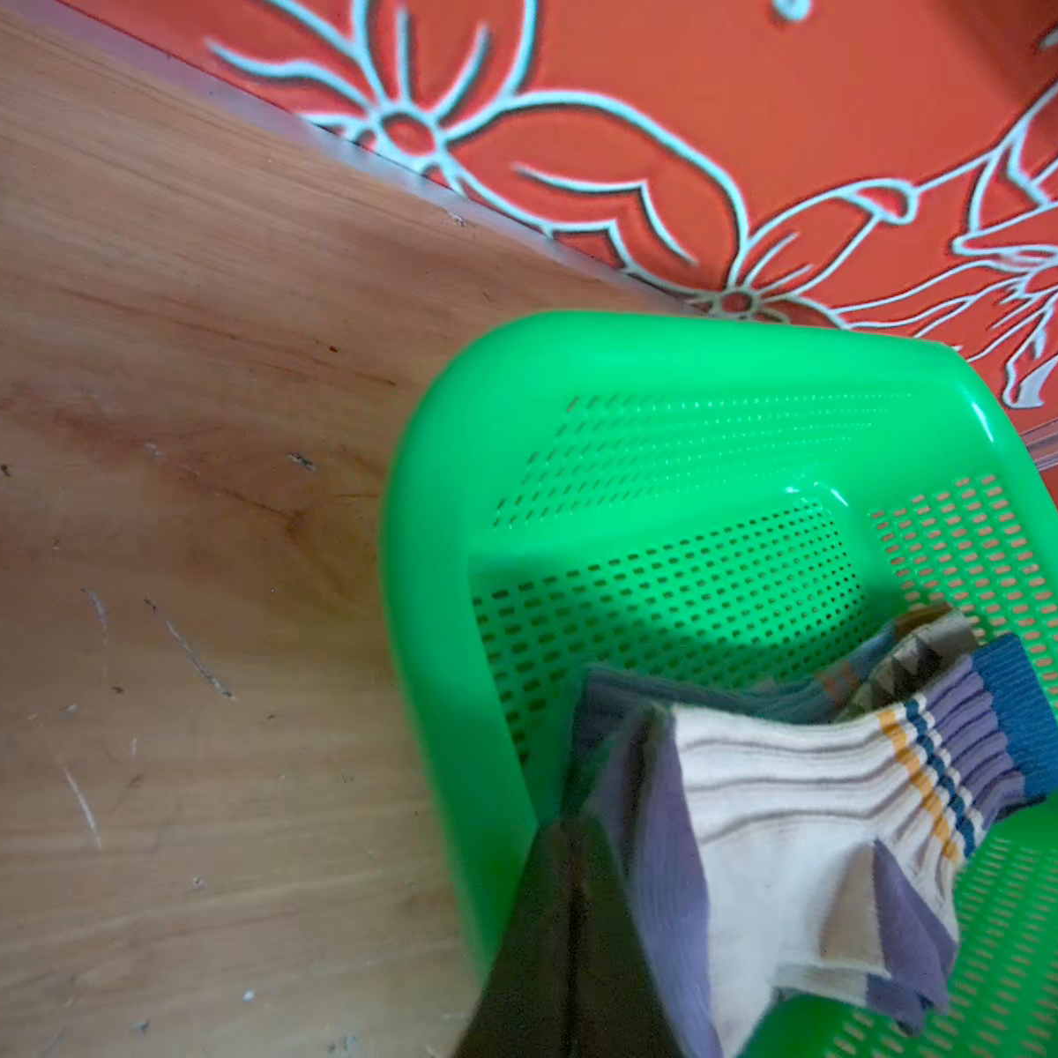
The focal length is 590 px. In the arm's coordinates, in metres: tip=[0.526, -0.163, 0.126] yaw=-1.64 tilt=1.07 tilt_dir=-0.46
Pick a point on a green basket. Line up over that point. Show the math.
Green basket: pixel (679, 497)
Spot straight below the gripper: (362, 845)
Offset right in the image ≈ 0.107 m
Offset up in the image ≈ 0.123 m
Image right, in the arm's axes = (cos(yaw), sin(yaw)) = (cos(-1.64), sin(-1.64)) = (-0.069, -0.998)
Image up, in the arm's axes = (-sin(yaw), cos(yaw)) = (0.998, -0.069)
Move = offset right · image right + offset up · image up = 0.107 · (-0.069, -0.998) + 0.123 · (0.998, -0.069) = (0.115, -0.115) m
Goal = tip + move = (0.526, -0.163) + (0.115, -0.115) = (0.641, -0.278) m
Distance to move = √(0.115² + (-0.115)²) = 0.163 m
Lined up already (within 0.02 m)? 0.163 ≥ 0.02, so no
